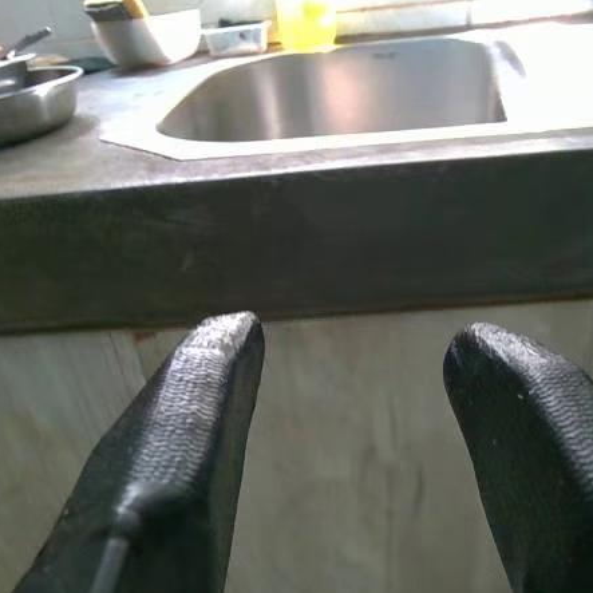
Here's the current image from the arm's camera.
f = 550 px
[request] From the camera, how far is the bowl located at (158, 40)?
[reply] 63 centimeters
